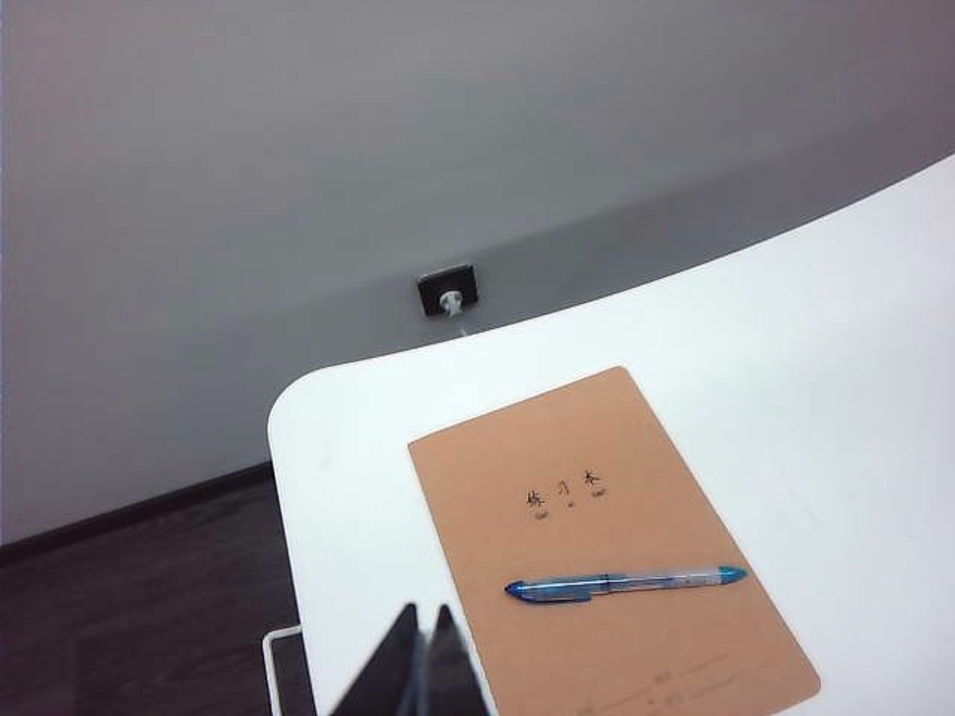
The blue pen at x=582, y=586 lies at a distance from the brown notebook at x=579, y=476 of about 8.1cm.
